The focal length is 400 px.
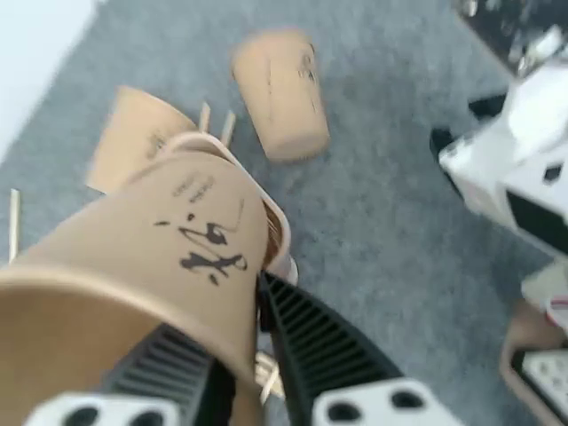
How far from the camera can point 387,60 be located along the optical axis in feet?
1.199

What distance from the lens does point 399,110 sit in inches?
13.66

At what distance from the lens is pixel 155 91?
0.425 m

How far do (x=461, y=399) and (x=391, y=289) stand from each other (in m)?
0.084

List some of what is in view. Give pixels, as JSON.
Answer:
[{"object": "brown paper cup", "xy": [152, 257]}]

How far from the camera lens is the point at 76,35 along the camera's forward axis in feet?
1.582

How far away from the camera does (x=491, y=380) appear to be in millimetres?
271

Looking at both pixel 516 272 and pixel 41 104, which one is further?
pixel 41 104

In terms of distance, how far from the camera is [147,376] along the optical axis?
8.4cm

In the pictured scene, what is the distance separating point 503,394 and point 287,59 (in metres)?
0.284

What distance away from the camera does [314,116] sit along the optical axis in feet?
1.020

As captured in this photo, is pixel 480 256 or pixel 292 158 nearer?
pixel 480 256

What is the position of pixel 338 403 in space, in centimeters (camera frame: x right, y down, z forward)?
(1.0, 3.5, 7.4)

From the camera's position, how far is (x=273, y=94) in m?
0.310

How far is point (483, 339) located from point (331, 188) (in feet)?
0.518

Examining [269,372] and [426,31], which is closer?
[269,372]

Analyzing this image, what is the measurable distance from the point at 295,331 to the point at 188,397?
3.1cm

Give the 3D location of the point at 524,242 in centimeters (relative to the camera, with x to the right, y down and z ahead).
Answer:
(17.5, 2.1, 29.2)
